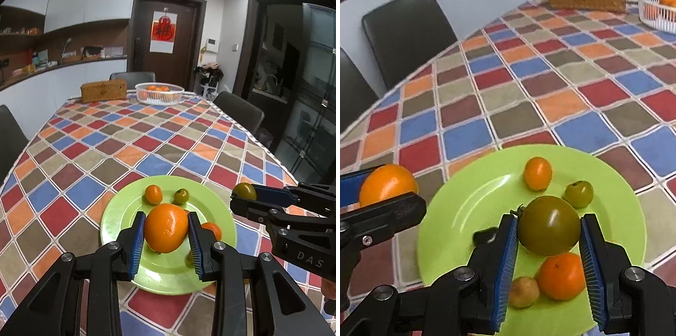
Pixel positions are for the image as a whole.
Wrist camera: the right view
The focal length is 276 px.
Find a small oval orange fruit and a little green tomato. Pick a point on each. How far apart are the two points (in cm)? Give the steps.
Small oval orange fruit: at (538, 173), depth ~ 28.3 cm
Little green tomato: at (579, 194), depth ~ 26.3 cm
Gap across the image ~ 4.5 cm
Depth gap = 28.3 - 26.3 = 2.0 cm
Distance = sqrt(gap across the image**2 + depth gap**2) = sqrt(4.5**2 + 2.0**2) = 4.9 cm
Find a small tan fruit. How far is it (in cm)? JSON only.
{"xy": [524, 292], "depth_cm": 19.4}
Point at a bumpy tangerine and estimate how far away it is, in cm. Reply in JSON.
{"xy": [561, 276], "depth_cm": 19.5}
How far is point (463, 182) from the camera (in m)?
0.298
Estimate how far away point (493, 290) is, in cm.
7.2
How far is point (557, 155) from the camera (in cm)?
31.5
